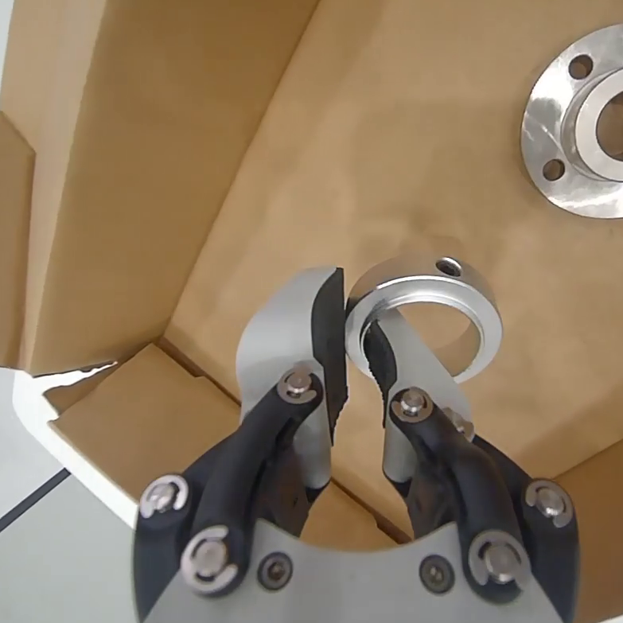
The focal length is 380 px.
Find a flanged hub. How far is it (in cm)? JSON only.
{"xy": [552, 145], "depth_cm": 11.9}
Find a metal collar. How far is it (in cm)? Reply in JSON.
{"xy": [417, 277], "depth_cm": 10.4}
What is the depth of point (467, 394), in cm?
17.1
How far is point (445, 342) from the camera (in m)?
0.165
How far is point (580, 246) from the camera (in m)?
0.134
